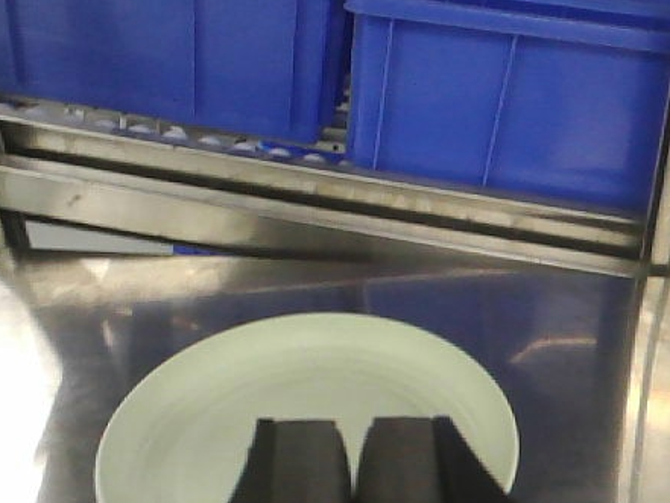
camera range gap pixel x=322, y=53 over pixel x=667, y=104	166 millimeters.
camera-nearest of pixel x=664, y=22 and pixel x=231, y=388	Pixel x=231, y=388.
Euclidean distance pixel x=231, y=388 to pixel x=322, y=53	377 millimeters.
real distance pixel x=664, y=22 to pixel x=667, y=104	68 millimeters.
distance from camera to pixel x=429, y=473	99 millimeters.
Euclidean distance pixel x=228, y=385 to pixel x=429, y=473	393 millimeters.
